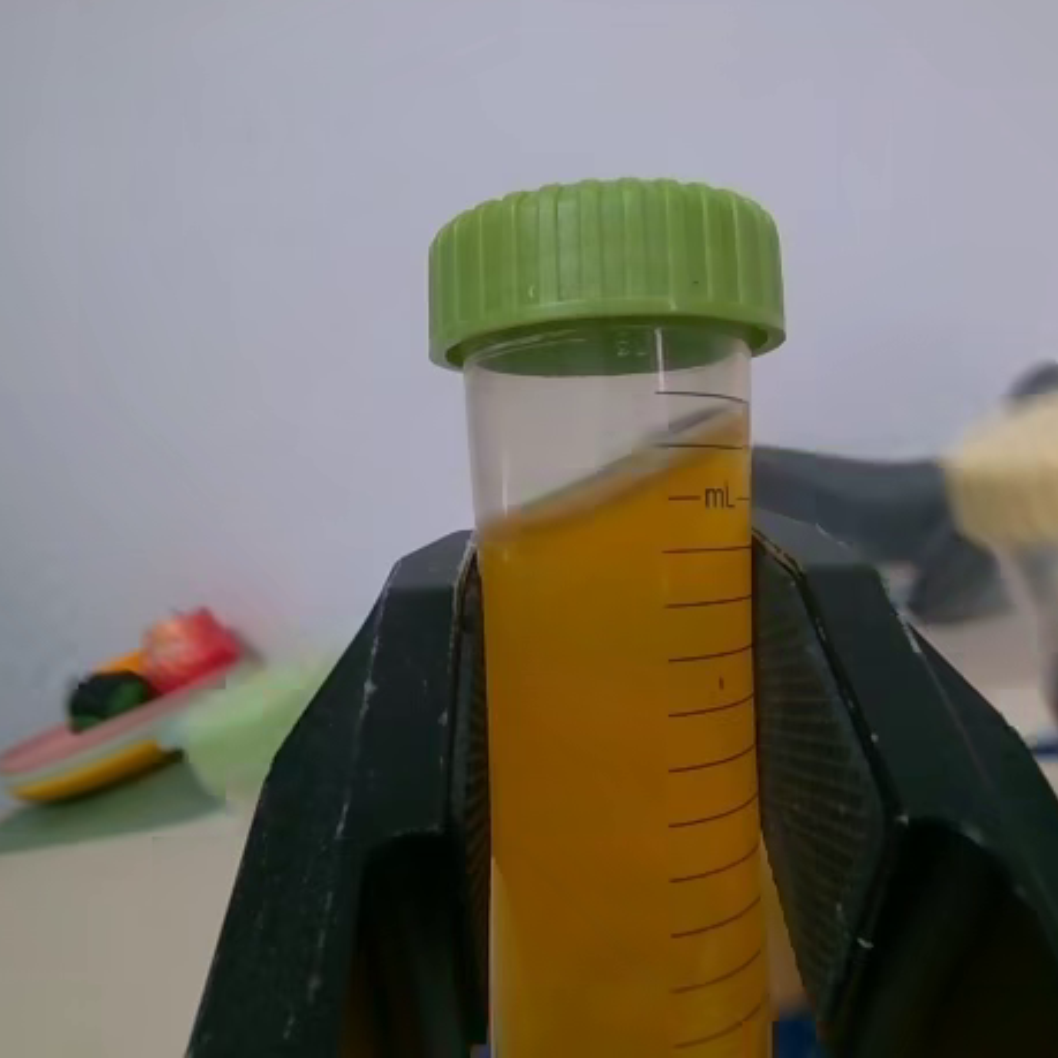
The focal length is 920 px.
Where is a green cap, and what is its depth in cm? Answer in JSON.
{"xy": [625, 250], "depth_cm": 7.6}
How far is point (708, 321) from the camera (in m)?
0.08
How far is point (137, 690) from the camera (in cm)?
68.9
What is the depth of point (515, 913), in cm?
8.8
